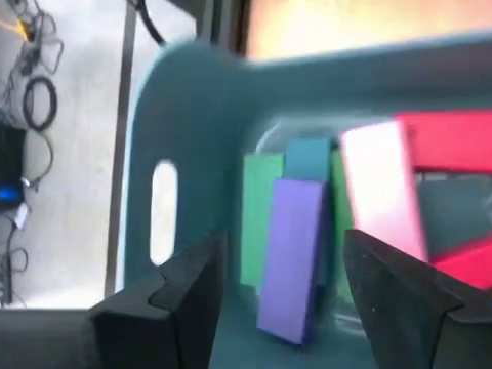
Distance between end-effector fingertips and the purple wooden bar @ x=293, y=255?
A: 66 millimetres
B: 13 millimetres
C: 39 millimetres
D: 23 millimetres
C: 39 millimetres
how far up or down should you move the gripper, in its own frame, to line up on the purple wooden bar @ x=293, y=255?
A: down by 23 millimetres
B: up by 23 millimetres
A: down by 23 millimetres
